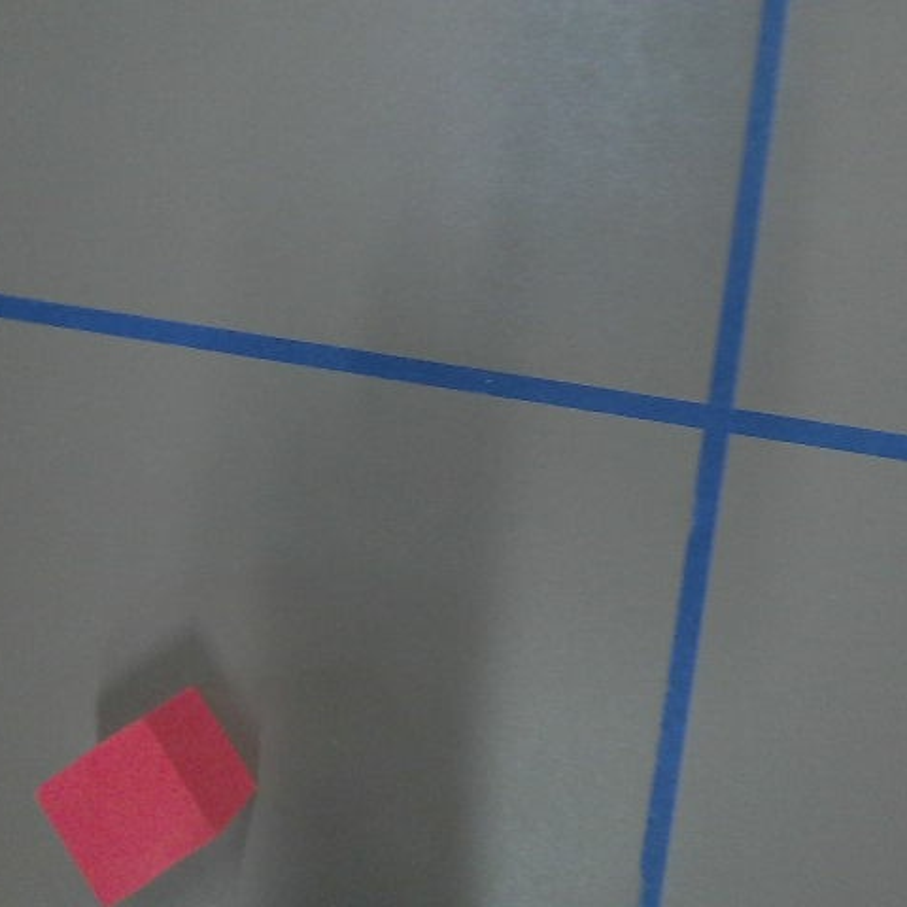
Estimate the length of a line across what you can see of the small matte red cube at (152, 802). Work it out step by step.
Actual span ~ 4.9 cm
Edge pixels: (111, 738), (187, 855)
Apparent span = sqrt((187 - 111)**2 + (855 - 738)**2) = 140 px
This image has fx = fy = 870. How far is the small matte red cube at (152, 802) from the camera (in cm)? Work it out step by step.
Distance from the camera = focal length * actual span / apparent span = 870 * 4.9 / 140 = 30.4 cm
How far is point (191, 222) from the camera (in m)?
0.36
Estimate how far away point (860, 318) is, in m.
0.34
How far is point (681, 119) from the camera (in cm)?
34.8
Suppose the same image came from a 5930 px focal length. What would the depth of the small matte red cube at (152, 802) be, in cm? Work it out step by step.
Distance from the camera = focal length * actual span / apparent span = 5930 * 4.9 / 140 = 207.6 cm
